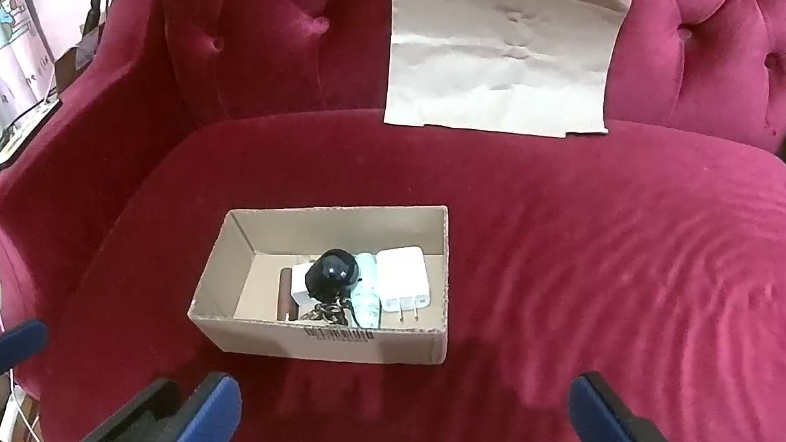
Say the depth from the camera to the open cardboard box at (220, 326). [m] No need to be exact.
About 0.30 meters.
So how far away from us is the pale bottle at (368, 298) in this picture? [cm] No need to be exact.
Close to 34 centimeters.
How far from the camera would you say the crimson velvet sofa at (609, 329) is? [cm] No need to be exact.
It's 33 centimeters away.
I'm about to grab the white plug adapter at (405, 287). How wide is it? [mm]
I'd say 44 millimeters.
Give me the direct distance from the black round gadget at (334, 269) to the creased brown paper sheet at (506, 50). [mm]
Just about 378 millimeters.
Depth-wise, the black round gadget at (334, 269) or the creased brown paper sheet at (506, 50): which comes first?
The black round gadget is closest.
